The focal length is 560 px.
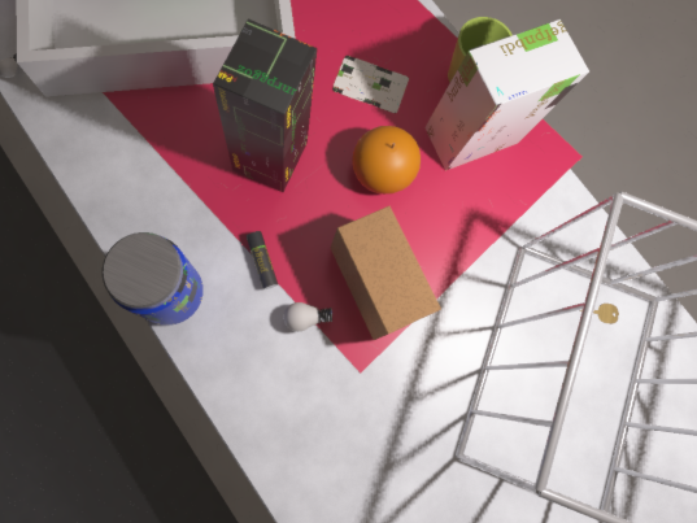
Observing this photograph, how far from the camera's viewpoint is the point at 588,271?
0.679m

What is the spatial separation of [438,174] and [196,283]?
0.317 m

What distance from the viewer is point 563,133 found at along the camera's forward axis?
144.5cm

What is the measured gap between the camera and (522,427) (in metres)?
0.641

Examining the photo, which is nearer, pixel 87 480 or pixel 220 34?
pixel 87 480

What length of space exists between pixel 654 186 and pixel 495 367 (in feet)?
3.523

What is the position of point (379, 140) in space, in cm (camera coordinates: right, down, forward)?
(3.4, -13.3, 61.6)

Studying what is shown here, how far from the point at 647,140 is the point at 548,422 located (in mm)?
1258

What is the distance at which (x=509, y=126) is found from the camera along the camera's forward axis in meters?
0.619

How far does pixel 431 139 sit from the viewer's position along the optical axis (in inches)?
27.43

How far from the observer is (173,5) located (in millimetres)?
695

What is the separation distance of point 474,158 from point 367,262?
22.6 centimetres

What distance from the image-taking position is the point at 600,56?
150.4 centimetres

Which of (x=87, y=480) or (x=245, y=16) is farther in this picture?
(x=245, y=16)

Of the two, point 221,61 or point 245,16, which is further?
point 245,16

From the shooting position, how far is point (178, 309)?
54.8cm

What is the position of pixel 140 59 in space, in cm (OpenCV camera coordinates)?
(-23.1, -22.5, 61.0)
